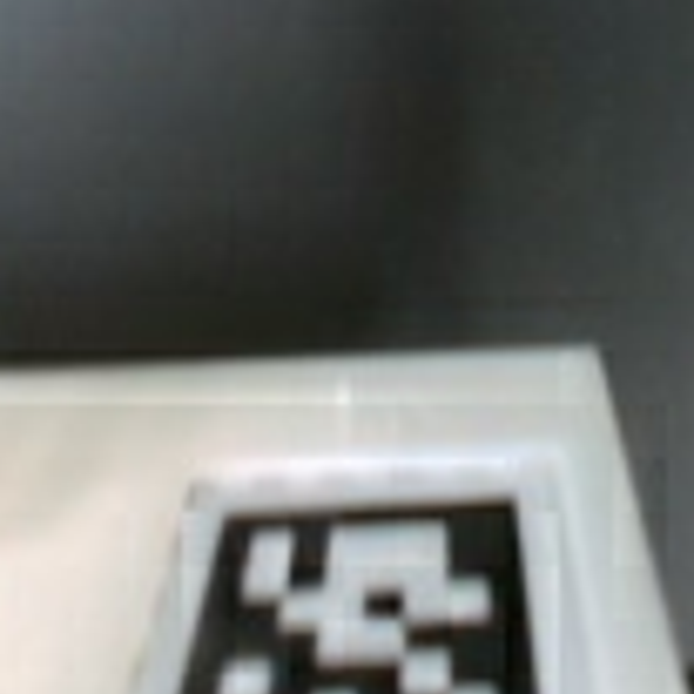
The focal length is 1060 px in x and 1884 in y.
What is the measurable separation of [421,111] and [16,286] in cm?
4.6

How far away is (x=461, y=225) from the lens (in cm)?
11.8

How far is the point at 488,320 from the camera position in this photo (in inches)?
4.72

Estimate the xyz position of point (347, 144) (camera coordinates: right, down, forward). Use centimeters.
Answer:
(0.0, -1.3, 11.7)

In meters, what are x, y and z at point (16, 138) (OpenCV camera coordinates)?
(-0.036, -0.013, 0.120)

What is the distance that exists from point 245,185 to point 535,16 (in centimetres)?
3.4

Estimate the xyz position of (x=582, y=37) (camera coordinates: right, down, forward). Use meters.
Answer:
(0.026, -0.019, 0.113)

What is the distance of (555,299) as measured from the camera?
11.9cm

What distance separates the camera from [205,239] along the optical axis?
0.12 meters

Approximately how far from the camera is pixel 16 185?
0.12 metres

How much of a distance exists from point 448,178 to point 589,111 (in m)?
0.02

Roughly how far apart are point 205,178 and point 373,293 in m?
0.02

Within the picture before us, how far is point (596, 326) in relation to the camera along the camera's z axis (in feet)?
0.39

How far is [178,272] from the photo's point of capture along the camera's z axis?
0.12 meters

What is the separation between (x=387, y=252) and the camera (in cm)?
11.9

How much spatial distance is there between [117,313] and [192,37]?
2.0 centimetres

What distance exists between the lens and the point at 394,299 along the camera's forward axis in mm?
120

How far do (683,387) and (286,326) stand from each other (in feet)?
0.15
